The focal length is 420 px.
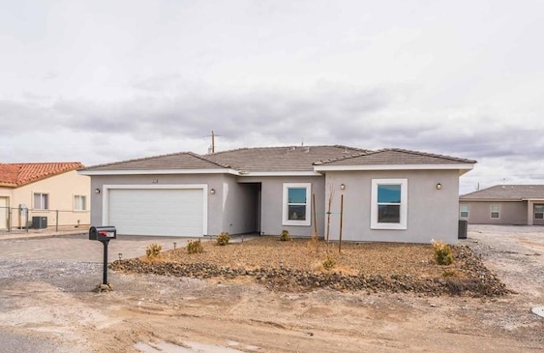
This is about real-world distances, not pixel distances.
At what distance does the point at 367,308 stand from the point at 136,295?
4.07 metres

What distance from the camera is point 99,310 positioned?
658 centimetres

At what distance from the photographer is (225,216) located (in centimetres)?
1738

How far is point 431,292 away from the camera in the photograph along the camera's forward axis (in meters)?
7.59

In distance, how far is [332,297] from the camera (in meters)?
7.36

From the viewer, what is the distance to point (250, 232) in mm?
20108

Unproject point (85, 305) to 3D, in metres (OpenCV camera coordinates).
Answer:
(-3.07, 2.12, 6.91)

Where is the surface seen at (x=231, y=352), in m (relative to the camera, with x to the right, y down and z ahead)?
(-0.46, 2.03, 4.82)

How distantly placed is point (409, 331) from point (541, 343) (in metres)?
1.55

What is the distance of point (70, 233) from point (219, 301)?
634 inches

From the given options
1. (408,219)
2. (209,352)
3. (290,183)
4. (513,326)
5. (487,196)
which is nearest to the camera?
(209,352)

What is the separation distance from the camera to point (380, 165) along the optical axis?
14.9 metres

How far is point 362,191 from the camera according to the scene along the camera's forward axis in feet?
50.4

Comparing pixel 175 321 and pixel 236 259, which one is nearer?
pixel 175 321

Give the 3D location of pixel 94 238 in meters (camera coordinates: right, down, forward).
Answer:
(-3.32, 1.16, 7.86)

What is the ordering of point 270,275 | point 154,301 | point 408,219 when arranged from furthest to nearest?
point 408,219
point 270,275
point 154,301

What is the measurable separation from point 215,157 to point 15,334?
16095mm

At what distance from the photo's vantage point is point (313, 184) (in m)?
17.3

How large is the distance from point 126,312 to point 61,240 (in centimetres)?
1171

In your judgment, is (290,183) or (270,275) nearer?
(270,275)

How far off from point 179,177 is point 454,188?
10.8 m

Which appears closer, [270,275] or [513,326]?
[513,326]

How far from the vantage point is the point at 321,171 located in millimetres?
15767
